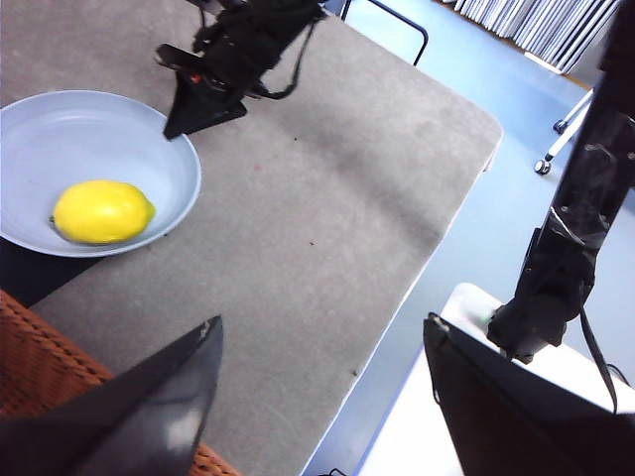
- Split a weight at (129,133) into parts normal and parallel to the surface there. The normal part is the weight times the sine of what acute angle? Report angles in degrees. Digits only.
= 59
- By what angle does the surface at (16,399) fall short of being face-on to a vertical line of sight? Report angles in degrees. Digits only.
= 2
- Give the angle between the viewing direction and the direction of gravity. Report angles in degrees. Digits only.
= 41
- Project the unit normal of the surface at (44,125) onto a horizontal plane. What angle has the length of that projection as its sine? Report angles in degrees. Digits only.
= 40
